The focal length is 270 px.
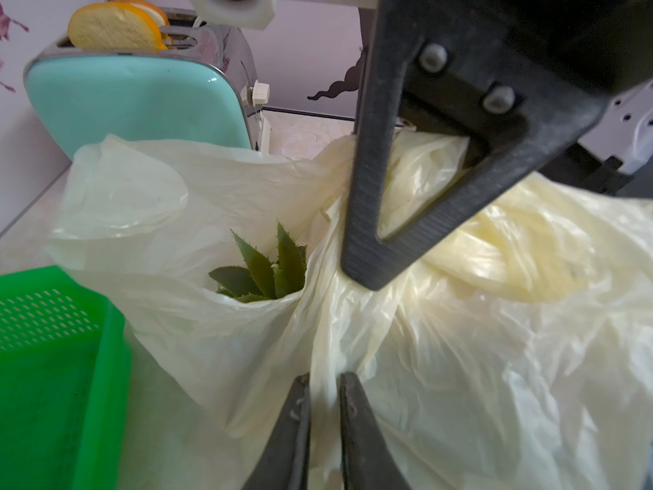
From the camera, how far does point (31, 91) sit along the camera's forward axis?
0.972 ft

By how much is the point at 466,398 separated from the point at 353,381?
0.03 meters

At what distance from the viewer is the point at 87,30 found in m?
0.30

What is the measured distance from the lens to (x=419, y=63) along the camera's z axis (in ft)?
0.23

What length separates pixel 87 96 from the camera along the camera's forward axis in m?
0.30

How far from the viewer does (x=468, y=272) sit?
85 millimetres

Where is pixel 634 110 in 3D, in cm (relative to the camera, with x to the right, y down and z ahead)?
(29.3, -12.0, 25.9)

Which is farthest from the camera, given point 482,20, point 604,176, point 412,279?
point 604,176

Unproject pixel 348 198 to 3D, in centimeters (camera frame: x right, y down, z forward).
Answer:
(0.7, -1.3, 8.3)

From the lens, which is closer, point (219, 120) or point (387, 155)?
point (387, 155)

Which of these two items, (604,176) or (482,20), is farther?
(604,176)

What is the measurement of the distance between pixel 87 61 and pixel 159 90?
7.4cm

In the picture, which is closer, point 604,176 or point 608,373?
point 608,373

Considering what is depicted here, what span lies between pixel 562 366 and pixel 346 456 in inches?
2.49

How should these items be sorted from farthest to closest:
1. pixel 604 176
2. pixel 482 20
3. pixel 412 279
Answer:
pixel 604 176, pixel 412 279, pixel 482 20

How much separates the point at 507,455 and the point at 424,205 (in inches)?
2.69

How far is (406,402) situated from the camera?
8.9cm

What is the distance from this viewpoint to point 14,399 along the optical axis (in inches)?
10.87

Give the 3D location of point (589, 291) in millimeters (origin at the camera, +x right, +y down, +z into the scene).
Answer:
(73, 12, 77)

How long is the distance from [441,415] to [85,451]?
0.24 m

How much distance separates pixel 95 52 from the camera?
11.34 inches

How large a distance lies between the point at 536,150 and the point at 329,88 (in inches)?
24.68

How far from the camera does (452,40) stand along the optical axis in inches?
2.58
